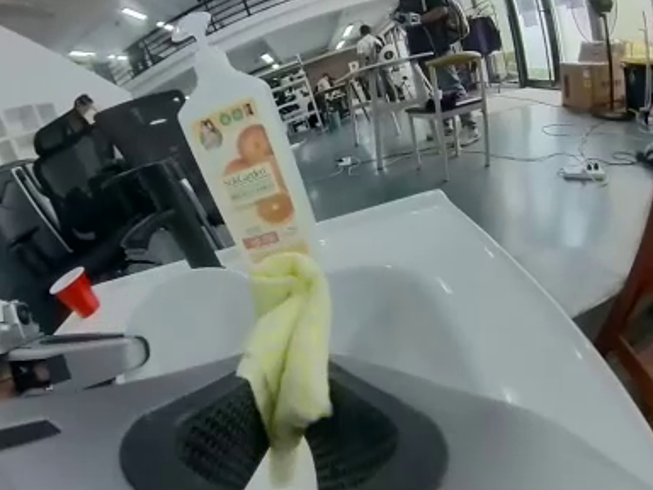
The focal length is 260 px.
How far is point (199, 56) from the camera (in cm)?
23.4
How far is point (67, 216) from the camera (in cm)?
109.0
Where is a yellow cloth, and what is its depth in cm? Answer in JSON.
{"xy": [284, 363], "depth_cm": 8.8}
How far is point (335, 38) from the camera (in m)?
4.93
